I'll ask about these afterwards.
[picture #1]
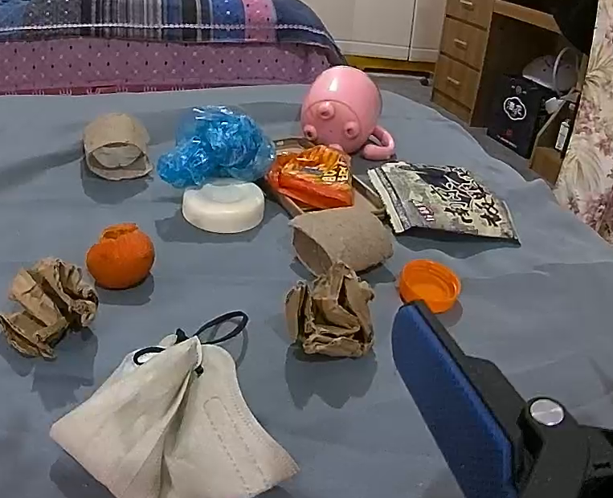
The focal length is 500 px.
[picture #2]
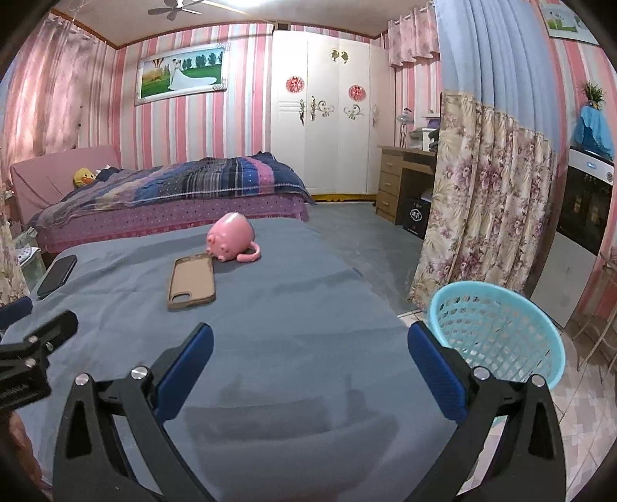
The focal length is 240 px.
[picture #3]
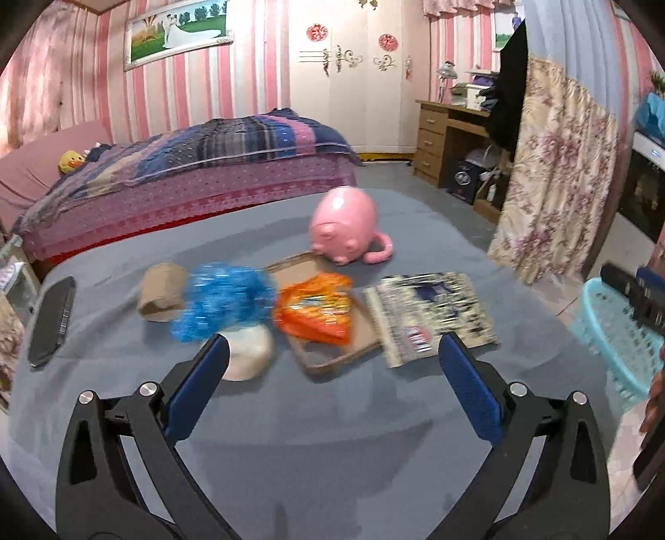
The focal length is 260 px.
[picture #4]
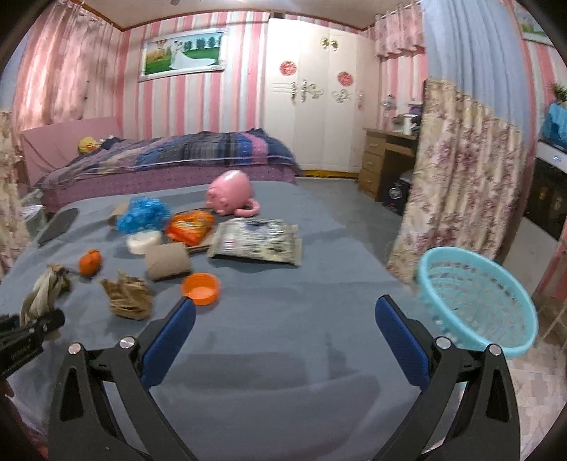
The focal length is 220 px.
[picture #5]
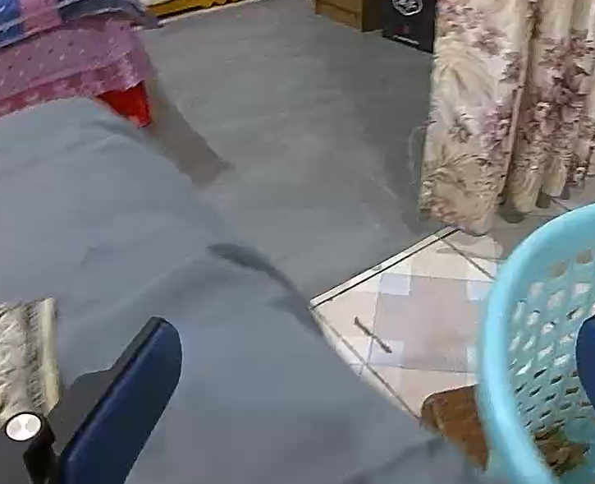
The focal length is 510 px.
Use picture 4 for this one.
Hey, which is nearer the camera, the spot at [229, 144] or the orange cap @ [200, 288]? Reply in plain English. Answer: Going with the orange cap @ [200, 288].
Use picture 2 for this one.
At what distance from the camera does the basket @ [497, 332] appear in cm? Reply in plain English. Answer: Roughly 32.4 centimeters.
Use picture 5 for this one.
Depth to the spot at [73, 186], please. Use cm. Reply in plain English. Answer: It's 32.1 centimeters away.
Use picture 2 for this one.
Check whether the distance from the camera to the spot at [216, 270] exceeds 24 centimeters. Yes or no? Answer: Yes.
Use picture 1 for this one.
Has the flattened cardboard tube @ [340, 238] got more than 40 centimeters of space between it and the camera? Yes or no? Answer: No.
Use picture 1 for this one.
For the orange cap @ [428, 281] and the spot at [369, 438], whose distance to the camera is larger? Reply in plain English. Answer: the orange cap @ [428, 281]
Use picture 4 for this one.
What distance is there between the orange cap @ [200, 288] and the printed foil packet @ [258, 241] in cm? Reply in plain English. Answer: Roughly 10.1 centimeters in a straight line.
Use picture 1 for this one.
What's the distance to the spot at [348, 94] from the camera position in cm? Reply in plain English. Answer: 44.9 centimeters from the camera.
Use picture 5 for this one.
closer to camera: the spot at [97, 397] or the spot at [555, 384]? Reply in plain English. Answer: The spot at [97, 397] is in front.
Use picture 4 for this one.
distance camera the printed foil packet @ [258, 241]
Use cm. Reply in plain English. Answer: About 28.8 centimeters from the camera.
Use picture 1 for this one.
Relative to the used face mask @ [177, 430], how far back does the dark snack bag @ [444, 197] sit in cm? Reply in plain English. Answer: Depth difference is 20.2 centimeters.
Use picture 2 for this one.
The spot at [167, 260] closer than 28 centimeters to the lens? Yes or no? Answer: No.
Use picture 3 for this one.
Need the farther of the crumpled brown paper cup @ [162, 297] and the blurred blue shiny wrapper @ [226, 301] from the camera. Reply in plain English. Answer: Farther: the crumpled brown paper cup
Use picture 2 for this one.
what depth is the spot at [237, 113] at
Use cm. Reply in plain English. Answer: 260.3 centimeters, roughly.
